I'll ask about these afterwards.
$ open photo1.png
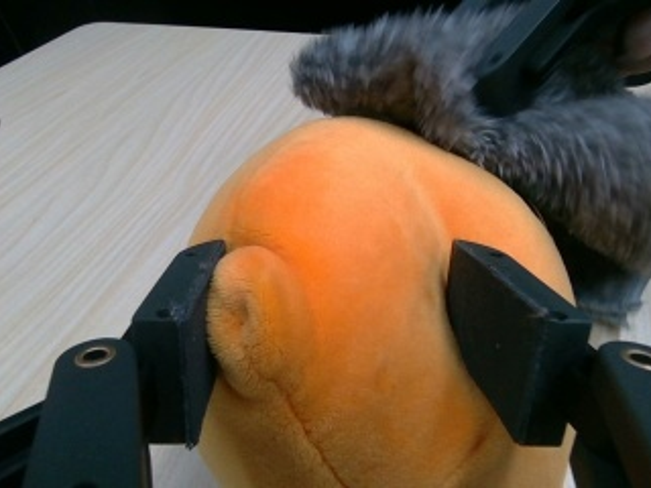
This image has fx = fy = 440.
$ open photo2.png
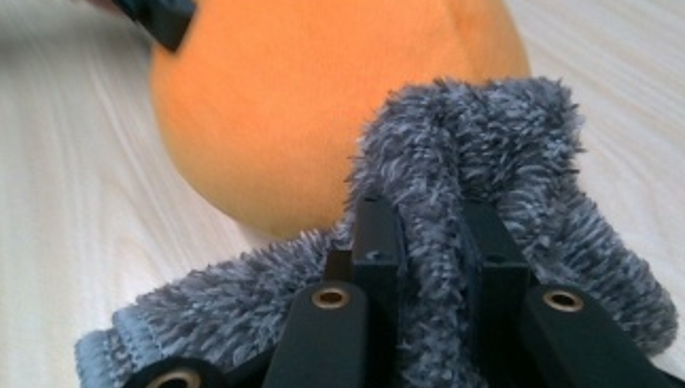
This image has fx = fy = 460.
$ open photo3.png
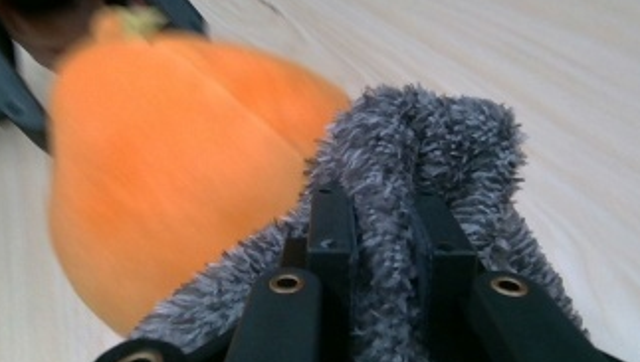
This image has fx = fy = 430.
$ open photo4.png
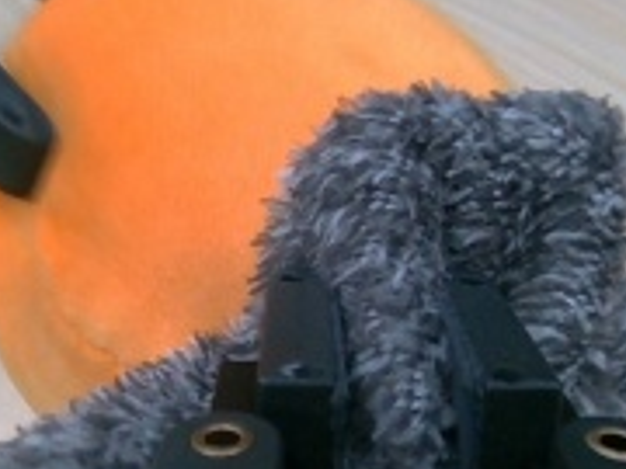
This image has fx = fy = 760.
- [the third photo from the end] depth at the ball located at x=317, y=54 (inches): 5.4
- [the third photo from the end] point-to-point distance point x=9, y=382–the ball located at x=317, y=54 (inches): 5.9
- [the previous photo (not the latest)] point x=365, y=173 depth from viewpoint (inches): 3.6
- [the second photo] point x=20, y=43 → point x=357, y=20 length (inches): 11.1
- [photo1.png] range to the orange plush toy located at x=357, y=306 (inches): 3.4
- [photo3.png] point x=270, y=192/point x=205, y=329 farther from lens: point x=270, y=192
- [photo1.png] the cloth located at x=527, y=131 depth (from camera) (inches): 5.0
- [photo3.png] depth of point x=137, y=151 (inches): 4.8
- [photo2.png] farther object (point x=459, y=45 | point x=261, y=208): point x=261, y=208
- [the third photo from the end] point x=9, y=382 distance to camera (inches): 6.4
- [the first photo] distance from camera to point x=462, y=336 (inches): 3.7
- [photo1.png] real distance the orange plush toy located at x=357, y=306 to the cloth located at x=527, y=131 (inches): 3.1
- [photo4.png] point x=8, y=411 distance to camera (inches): 8.0
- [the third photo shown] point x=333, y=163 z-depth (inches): 3.9
